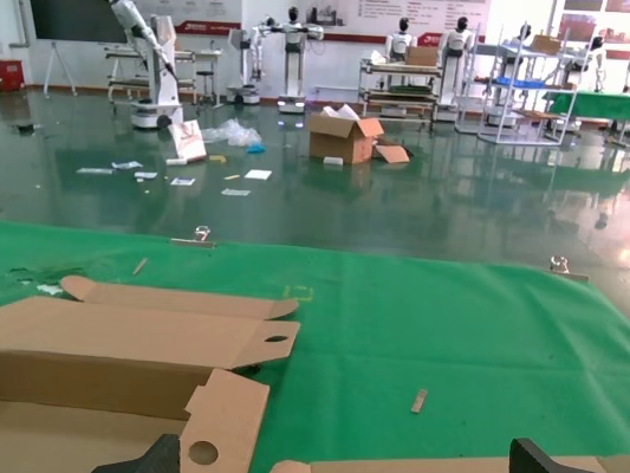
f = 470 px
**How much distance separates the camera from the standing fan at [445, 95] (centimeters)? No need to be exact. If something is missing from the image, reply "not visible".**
not visible

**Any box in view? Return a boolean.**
true

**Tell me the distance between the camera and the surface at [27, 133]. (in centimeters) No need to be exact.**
431

